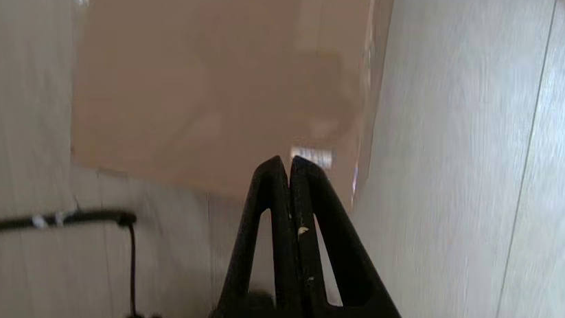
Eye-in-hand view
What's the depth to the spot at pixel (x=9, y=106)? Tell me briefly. The distance from the camera to the spot at pixel (x=9, y=106) is 75.3 cm.
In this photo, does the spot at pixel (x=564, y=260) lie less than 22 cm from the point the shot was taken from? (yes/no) no
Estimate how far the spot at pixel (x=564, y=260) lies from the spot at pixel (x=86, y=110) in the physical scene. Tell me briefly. The distance from the spot at pixel (x=86, y=110) to the spot at pixel (x=564, y=260) is 60.0 cm.
